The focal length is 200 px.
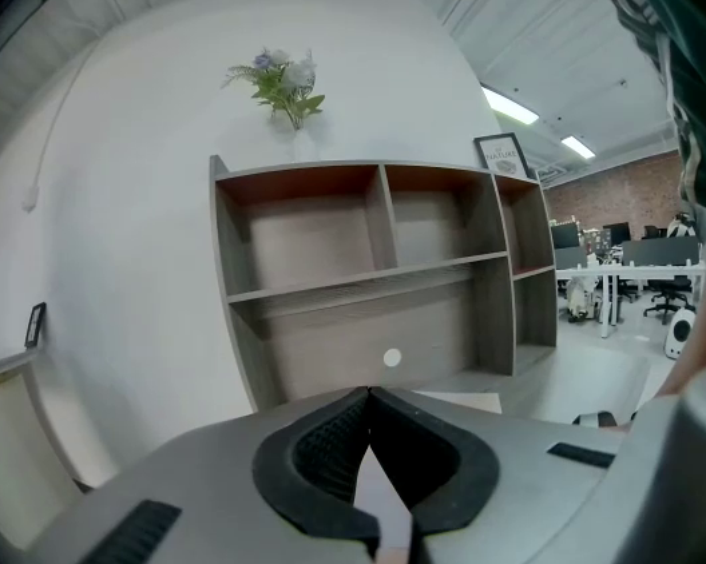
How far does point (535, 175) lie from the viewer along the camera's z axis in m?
0.49

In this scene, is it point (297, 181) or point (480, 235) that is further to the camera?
point (480, 235)

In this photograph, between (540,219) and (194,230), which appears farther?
(540,219)

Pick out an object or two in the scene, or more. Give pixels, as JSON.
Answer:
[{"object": "plant", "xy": [285, 82]}]

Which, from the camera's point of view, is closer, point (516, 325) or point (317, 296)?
point (317, 296)

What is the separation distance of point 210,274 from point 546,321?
1.03 meters

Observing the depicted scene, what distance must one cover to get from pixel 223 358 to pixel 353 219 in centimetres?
45.8

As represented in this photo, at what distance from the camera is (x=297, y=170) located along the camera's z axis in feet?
1.13

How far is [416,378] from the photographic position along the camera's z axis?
519 mm

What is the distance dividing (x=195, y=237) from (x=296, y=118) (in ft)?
1.15

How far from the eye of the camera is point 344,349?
0.47 m

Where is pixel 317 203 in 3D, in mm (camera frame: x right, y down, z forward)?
(-86, -188, 466)

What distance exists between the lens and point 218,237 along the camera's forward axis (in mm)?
310

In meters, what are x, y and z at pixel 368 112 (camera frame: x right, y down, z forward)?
(0.037, -0.500, 0.497)

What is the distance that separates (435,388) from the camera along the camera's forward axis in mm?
497

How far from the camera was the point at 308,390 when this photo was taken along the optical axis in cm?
45.6

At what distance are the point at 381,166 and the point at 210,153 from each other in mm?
431

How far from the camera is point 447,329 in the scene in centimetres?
53.8
